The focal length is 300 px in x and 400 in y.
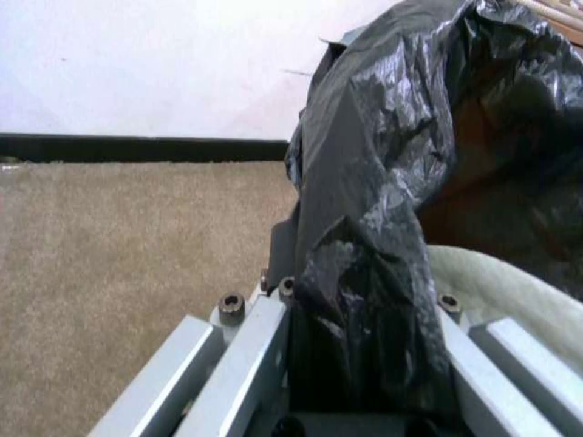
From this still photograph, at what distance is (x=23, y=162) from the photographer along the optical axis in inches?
23.16

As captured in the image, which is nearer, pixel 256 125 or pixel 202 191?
pixel 202 191

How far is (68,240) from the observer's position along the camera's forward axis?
0.518 meters

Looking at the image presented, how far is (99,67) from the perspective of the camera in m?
0.566

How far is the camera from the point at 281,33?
0.665m

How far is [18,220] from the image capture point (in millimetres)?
513

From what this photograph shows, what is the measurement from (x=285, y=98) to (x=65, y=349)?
1.927ft

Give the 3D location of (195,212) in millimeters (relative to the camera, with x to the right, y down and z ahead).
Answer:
(-208, -9, 641)

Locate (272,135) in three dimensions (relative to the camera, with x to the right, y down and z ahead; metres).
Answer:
(-0.050, -0.167, 0.798)

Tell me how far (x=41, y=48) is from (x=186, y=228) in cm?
34.4

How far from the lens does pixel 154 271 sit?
0.530 metres

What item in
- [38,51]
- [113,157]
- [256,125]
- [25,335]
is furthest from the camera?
[256,125]

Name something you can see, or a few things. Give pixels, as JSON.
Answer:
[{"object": "black bag", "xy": [364, 243]}]

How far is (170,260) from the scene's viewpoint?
1.814 feet

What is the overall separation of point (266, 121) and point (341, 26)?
0.817 feet

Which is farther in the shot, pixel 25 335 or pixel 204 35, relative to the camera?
pixel 204 35

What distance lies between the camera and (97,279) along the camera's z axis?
49.1 centimetres

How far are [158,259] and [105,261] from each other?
8.6 centimetres
